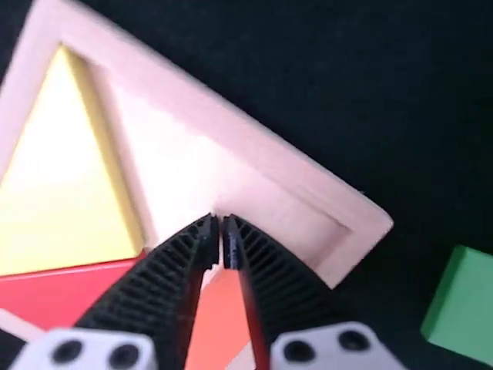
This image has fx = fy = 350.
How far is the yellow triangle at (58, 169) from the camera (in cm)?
12.4
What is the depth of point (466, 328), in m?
0.118
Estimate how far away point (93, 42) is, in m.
0.105
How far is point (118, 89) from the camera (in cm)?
11.5
